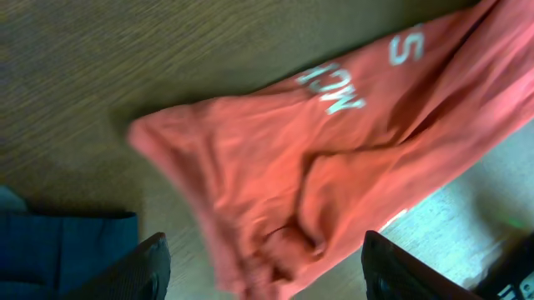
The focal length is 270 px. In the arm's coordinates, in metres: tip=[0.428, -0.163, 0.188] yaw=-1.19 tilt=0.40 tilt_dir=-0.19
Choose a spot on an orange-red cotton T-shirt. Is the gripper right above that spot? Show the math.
Orange-red cotton T-shirt: pixel (297, 162)
Spot straight below the gripper: (228, 165)
Gap right in the picture: about 0.071 m
Gap up in the picture: about 0.000 m
Picture right, in the arm's axes = (cos(yaw), sin(yaw)) = (cos(-1.19), sin(-1.19)) = (0.372, -0.928)
Picture up, in the arm's axes = (-sin(yaw), cos(yaw)) = (0.928, 0.372)
Move = gap right * picture right + gap up * picture up = 0.071 * (0.372, -0.928) + 0.000 * (0.928, 0.372) = (0.026, -0.066) m
Goal = tip + move = (0.428, -0.163) + (0.026, -0.066) = (0.454, -0.229) m
Distance to move = sqrt(0.026^2 + (-0.066)^2) = 0.071 m
Lined up (within 0.02 m)? 0.071 >= 0.02, so no
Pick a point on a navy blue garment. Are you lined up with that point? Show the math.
Navy blue garment: pixel (58, 250)
Spot straight below the gripper: (228, 165)
Gap right in the picture: about -0.141 m
Gap up in the picture: about -0.067 m
Picture right, in the arm's axes = (cos(yaw), sin(yaw)) = (cos(-1.19), sin(-1.19)) = (0.372, -0.928)
Picture up, in the arm's axes = (-sin(yaw), cos(yaw)) = (0.928, 0.372)
Move = gap right * picture right + gap up * picture up = -0.141 * (0.372, -0.928) + (-0.067) * (0.928, 0.372) = (-0.115, 0.106) m
Goal = tip + move = (0.428, -0.163) + (-0.115, 0.106) = (0.313, -0.057) m
Distance to move = sqrt((-0.115)^2 + 0.106^2) = 0.156 m
Lined up (within 0.02 m)? 0.156 >= 0.02, so no
